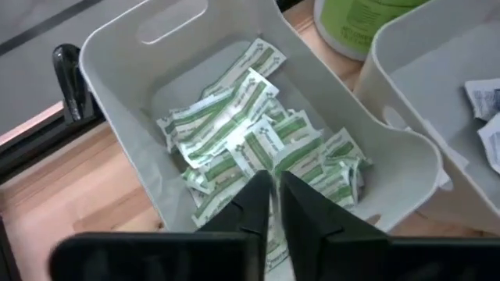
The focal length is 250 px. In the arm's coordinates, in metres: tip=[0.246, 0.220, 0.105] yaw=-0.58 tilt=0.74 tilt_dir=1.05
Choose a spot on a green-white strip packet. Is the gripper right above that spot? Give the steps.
Green-white strip packet: pixel (254, 149)
Where the gripper would land: (271, 213)
Gap right in the picture: about -0.011 m
Gap up in the picture: about 0.036 m
Picture right, in the arm's axes = (cos(yaw), sin(yaw)) = (cos(-0.58), sin(-0.58)) = (0.836, -0.548)
Picture up, in the arm's axes = (-sin(yaw), cos(yaw)) = (0.548, 0.836)
Move = gap right * picture right + gap up * picture up = -0.011 * (0.836, -0.548) + 0.036 * (0.548, 0.836) = (0.011, 0.036) m
New position = tip + move = (0.246, 0.220) + (0.011, 0.036) = (0.257, 0.256) m
Length of the move = sqrt(0.011^2 + 0.036^2) = 0.038 m
Lined up (within 0.02 m)? 0.038 >= 0.02, so no
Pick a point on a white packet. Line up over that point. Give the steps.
White packet: pixel (481, 89)
Where the gripper would land: (271, 213)
Gap right in the picture: about 0.177 m
Gap up in the picture: about 0.097 m
Picture right, in the arm's axes = (cos(yaw), sin(yaw)) = (cos(-0.58), sin(-0.58)) = (0.836, -0.548)
Picture up, in the arm's axes = (-sin(yaw), cos(yaw)) = (0.548, 0.836)
Move = gap right * picture right + gap up * picture up = 0.177 * (0.836, -0.548) + 0.097 * (0.548, 0.836) = (0.201, -0.016) m
New position = tip + move = (0.246, 0.220) + (0.201, -0.016) = (0.447, 0.204) m
Length of the move = sqrt(0.201^2 + (-0.016)^2) = 0.202 m
Lined up to begin with (within 0.02 m)? 0.202 >= 0.02, so no
